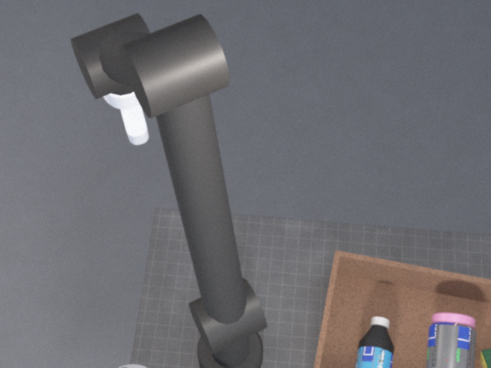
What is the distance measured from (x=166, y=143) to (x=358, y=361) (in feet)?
1.95

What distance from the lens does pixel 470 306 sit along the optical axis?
149.5cm

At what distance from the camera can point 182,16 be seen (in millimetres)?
2593

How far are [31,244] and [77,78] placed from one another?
1.676ft

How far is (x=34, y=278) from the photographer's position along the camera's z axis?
219.9 centimetres

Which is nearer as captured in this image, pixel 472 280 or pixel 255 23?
pixel 472 280

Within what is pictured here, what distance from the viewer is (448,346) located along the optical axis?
1.37 m

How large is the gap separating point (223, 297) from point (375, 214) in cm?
113.0

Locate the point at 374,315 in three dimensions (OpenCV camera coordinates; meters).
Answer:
(0.212, 0.217, 1.488)

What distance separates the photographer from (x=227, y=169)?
7.689 feet

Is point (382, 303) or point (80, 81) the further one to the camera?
point (80, 81)

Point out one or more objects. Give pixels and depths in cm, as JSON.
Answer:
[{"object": "bottle", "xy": [376, 346], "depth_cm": 140.4}]

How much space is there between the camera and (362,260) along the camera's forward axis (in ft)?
4.78

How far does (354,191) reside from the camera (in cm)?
230.9

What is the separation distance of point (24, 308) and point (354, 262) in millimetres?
1003

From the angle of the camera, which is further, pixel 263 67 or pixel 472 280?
pixel 263 67

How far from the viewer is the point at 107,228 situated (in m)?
2.26

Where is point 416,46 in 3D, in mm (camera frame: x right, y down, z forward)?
(479, -386, 2533)
